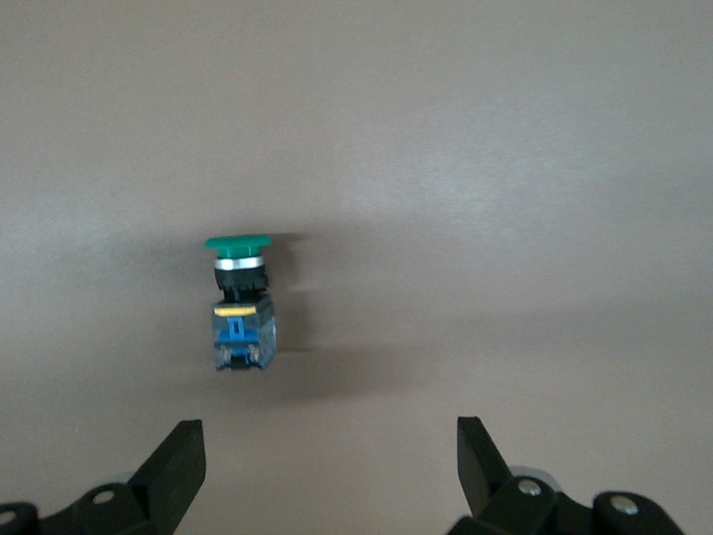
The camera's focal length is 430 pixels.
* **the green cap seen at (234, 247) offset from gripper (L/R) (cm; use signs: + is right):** -6.0
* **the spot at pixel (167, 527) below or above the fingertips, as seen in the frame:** below
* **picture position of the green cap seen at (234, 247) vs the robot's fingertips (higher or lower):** higher
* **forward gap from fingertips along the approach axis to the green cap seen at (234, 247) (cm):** 9.3
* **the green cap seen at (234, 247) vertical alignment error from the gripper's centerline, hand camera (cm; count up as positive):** 6.2
